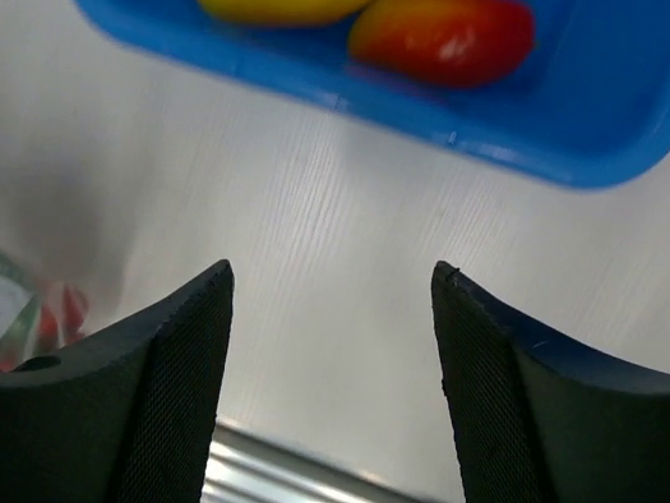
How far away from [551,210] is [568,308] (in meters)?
0.084

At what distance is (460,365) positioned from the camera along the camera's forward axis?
116 millimetres

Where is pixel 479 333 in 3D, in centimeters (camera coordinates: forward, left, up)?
(10.3, -3.0, -1.7)

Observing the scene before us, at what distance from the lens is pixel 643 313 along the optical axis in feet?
1.301

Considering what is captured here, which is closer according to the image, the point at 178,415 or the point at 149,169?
the point at 178,415

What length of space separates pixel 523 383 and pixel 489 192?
0.320 meters

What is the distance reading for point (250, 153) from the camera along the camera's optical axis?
388mm

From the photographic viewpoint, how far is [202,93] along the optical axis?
0.379 m

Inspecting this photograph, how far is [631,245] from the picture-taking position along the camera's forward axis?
38.2 cm

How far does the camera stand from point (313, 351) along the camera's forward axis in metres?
0.429

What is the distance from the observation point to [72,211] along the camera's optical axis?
412 mm

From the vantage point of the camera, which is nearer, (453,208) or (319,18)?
(319,18)

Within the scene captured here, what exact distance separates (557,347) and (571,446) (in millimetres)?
22

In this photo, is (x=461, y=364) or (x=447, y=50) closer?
(x=461, y=364)

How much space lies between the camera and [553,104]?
1.022 feet

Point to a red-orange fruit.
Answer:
(446,32)

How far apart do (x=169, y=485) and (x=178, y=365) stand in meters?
0.023

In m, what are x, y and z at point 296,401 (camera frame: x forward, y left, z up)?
(0.444, 0.035, -0.131)
